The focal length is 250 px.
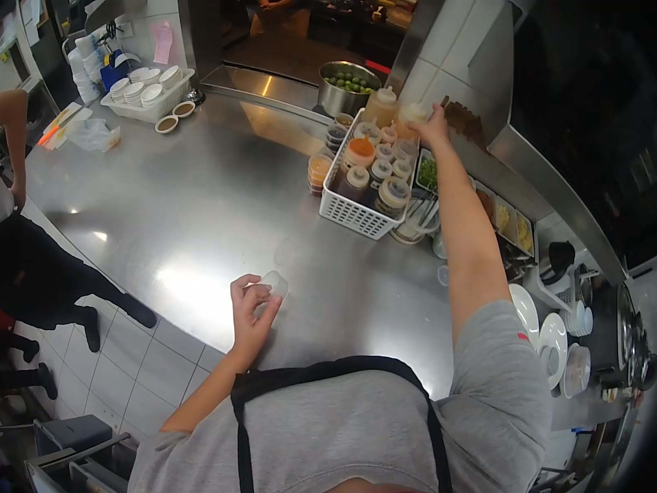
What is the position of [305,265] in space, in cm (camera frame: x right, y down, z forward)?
(-4.6, 3.9, 50.9)

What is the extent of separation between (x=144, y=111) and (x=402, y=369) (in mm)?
829

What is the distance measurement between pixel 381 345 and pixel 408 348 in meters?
0.064

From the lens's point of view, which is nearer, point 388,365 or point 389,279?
point 388,365

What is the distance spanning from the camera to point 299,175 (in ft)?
1.945

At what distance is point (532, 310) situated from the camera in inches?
21.59

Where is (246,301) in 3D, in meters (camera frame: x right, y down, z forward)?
(-0.119, 0.080, 0.350)

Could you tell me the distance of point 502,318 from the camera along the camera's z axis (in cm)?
20.2

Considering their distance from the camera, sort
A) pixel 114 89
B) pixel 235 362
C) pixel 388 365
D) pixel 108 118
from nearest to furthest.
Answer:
pixel 388 365
pixel 235 362
pixel 114 89
pixel 108 118

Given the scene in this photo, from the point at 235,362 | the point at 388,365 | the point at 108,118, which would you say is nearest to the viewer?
the point at 388,365

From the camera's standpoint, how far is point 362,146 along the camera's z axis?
0.452m

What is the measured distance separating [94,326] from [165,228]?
127.0 cm

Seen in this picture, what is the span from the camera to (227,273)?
1.511 feet

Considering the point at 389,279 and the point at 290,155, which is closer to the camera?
the point at 389,279

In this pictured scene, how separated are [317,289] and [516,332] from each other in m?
0.378

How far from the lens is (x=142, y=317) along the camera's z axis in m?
1.004

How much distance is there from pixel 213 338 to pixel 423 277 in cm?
48.2

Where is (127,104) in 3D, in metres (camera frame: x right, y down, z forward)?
(-0.605, -0.445, 0.497)

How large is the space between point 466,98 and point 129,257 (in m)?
0.823

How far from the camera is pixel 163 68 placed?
1.724 ft

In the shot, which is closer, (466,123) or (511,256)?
(466,123)

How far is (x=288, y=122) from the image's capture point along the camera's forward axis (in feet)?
2.187

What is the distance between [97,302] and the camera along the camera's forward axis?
991mm
